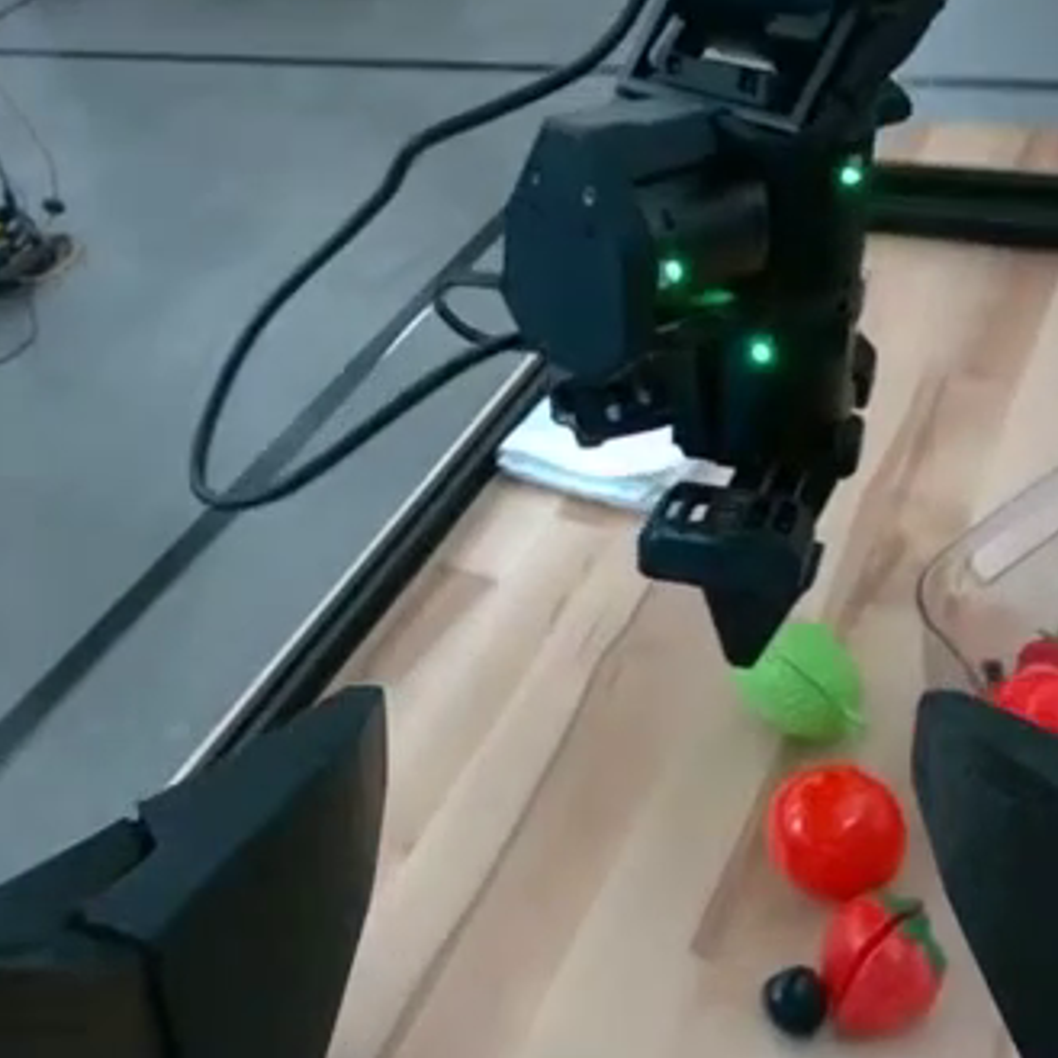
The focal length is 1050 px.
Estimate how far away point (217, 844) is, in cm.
7.0
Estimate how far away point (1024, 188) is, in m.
0.738
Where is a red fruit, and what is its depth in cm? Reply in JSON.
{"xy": [831, 818], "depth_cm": 40.3}
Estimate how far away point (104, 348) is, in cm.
253.8
